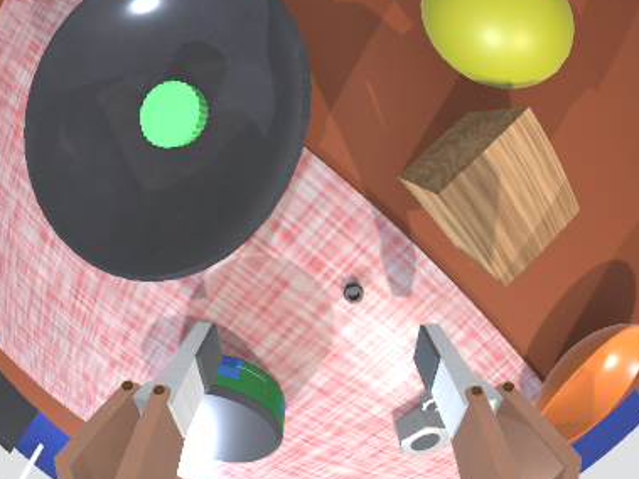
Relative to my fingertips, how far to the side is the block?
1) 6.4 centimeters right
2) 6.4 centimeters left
1) 6.4 centimeters right
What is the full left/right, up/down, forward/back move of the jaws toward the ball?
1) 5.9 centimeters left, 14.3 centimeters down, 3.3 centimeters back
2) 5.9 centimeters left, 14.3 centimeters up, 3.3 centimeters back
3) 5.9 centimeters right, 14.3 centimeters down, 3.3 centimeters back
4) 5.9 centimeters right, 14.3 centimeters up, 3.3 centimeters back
4) 5.9 centimeters right, 14.3 centimeters up, 3.3 centimeters back
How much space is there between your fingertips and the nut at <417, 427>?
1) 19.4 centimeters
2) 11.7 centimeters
2) 11.7 centimeters
